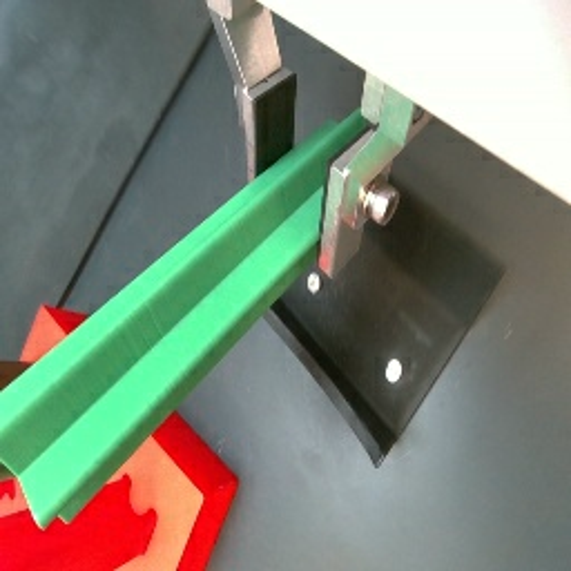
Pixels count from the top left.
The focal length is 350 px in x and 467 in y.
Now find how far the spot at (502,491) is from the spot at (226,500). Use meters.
0.191 m

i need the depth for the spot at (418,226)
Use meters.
0.226 m

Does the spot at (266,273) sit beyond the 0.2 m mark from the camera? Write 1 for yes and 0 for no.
0

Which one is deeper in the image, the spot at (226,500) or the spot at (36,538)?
The spot at (226,500)

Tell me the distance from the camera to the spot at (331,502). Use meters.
0.251 m

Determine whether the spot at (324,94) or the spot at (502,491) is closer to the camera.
The spot at (502,491)

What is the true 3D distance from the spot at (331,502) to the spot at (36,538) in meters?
0.182 m

